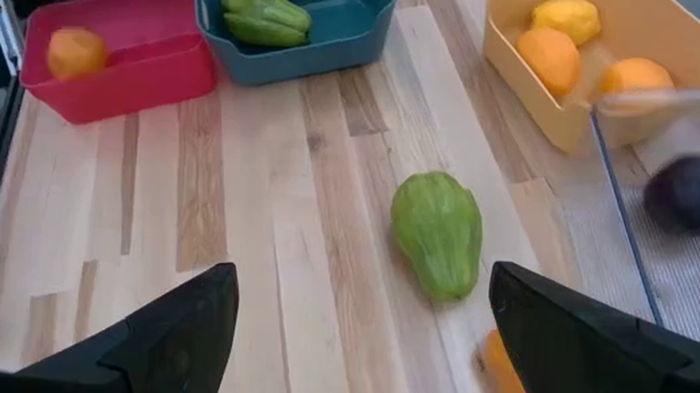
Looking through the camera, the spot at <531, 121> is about 0.452 meters away.
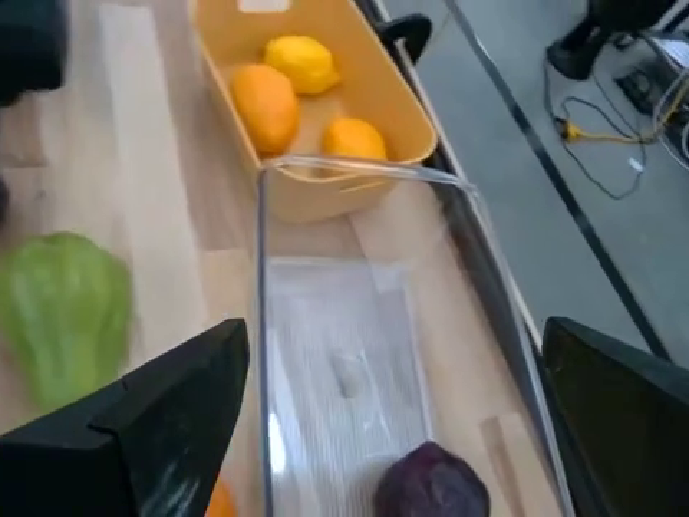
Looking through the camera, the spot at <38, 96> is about 0.369 meters away.
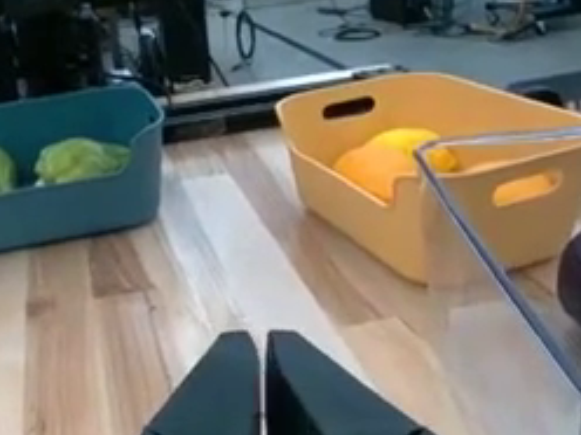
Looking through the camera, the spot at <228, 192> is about 0.631 meters away.
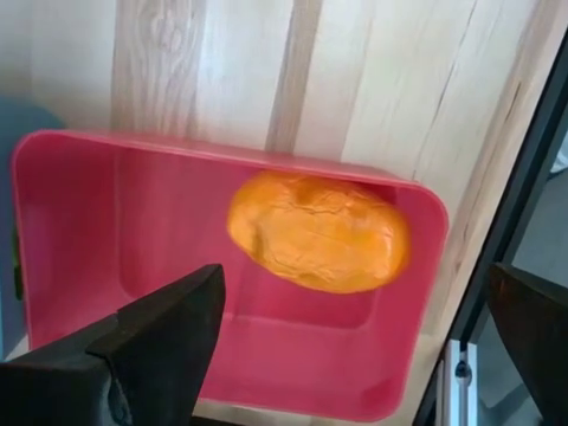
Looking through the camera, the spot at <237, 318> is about 0.257 meters away.
